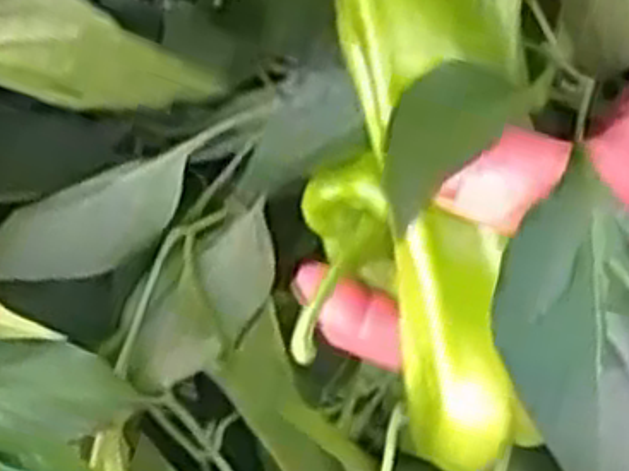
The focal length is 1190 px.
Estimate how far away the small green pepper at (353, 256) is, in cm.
31.2
